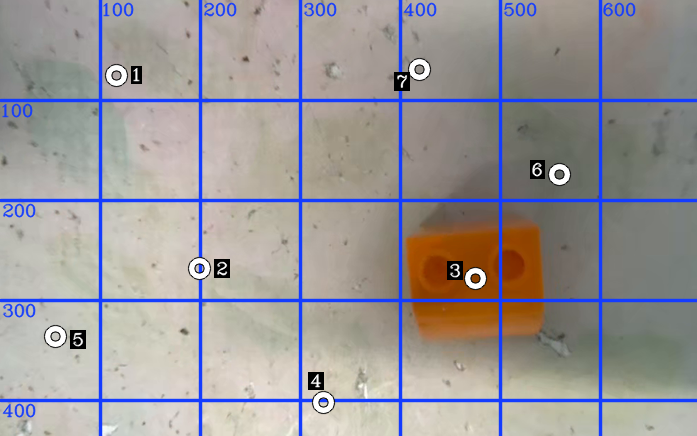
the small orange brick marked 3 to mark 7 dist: 2.4 in
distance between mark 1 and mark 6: 5.6 in
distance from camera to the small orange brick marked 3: 4.3 in
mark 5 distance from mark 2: 2.3 in
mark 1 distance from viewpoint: 6.5 in
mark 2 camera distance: 6.4 in
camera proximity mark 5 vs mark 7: mark 7
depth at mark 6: 5.2 in
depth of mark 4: 6.1 in
